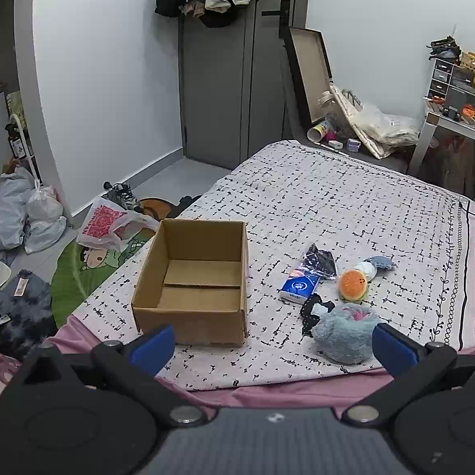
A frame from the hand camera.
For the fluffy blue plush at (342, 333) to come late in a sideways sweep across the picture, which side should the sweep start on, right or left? left
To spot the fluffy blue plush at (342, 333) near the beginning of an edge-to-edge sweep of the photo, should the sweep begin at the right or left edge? right
